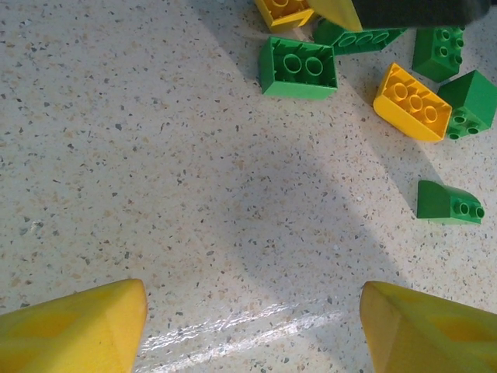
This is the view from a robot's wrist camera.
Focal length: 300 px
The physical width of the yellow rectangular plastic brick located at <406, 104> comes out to 4 centimeters.
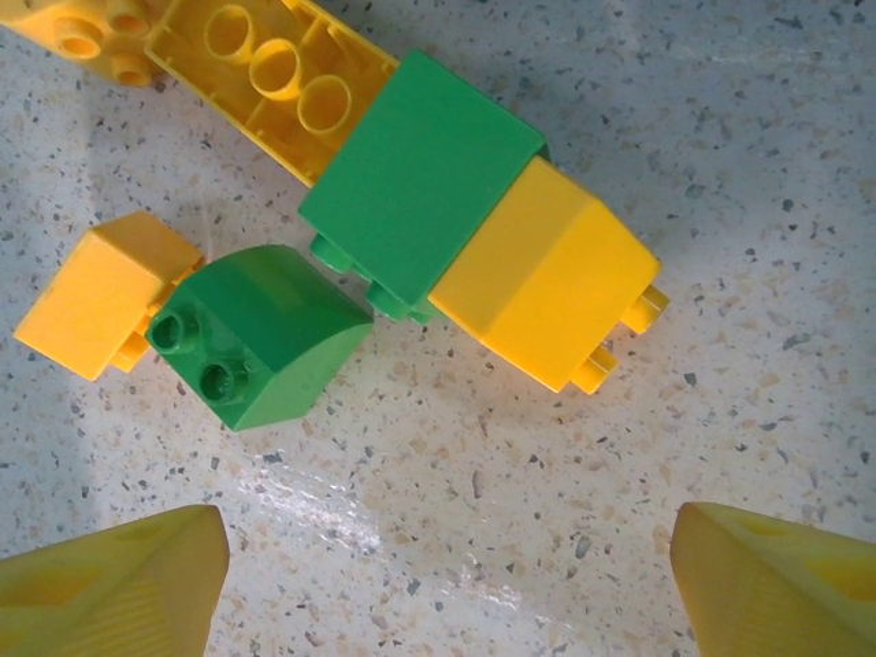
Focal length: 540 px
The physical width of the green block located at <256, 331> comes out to 4 centimeters.
